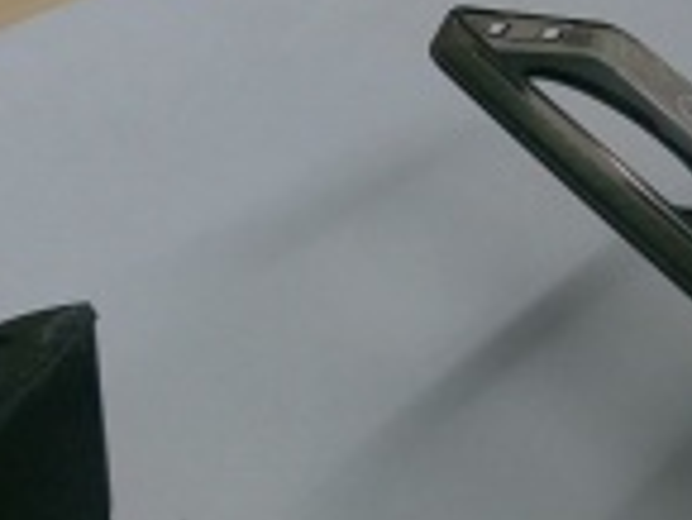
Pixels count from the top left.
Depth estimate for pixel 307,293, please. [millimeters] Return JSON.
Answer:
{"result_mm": 305}
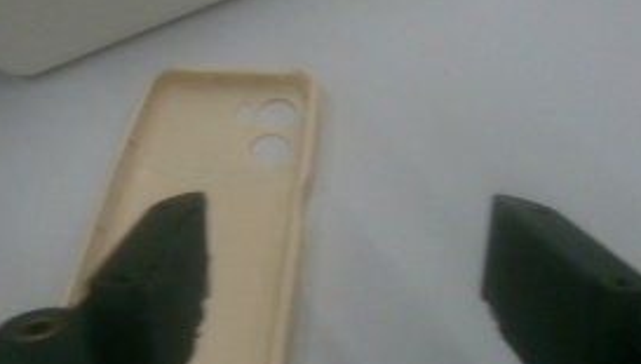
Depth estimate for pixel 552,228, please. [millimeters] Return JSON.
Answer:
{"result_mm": 86}
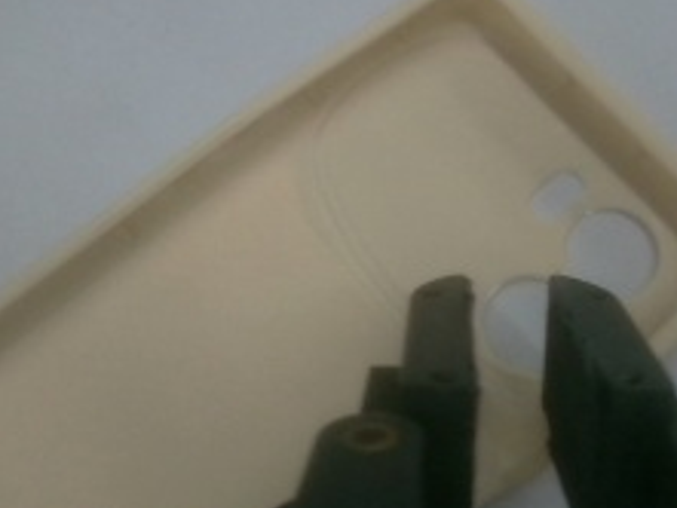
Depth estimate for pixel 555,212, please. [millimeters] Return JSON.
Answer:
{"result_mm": 126}
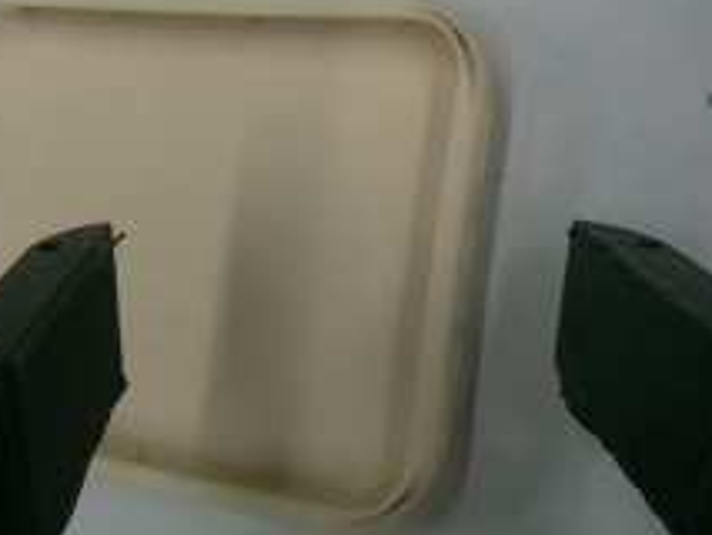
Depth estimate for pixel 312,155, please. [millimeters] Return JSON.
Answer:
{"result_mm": 124}
